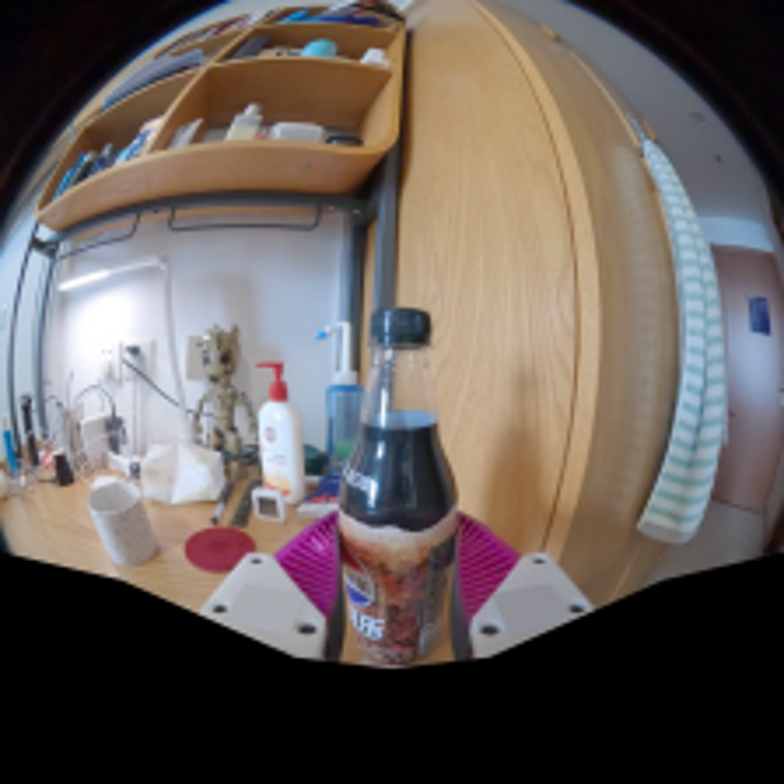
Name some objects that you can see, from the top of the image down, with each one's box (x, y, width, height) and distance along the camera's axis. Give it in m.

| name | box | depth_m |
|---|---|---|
| blue spray bottle | [315, 322, 49, 154] | 0.484 |
| wooden figurine | [192, 326, 67, 154] | 0.442 |
| small white bottle | [256, 364, 48, 140] | 0.389 |
| white tissue pack | [140, 444, 84, 60] | 0.353 |
| red round coaster | [186, 528, 70, 42] | 0.265 |

